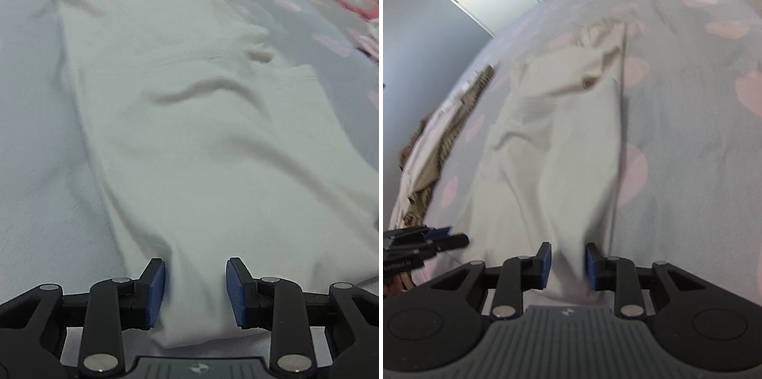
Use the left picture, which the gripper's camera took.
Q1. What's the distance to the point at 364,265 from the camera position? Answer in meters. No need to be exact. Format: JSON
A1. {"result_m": 0.19}

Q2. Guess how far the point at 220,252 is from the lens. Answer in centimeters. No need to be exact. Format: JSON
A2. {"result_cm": 18}

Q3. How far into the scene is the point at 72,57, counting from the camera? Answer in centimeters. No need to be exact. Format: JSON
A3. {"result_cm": 25}

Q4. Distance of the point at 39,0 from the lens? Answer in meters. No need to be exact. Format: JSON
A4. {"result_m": 0.31}

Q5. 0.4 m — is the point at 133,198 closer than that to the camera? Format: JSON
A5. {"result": true}

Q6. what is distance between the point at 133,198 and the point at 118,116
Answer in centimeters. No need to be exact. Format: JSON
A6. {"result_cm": 6}

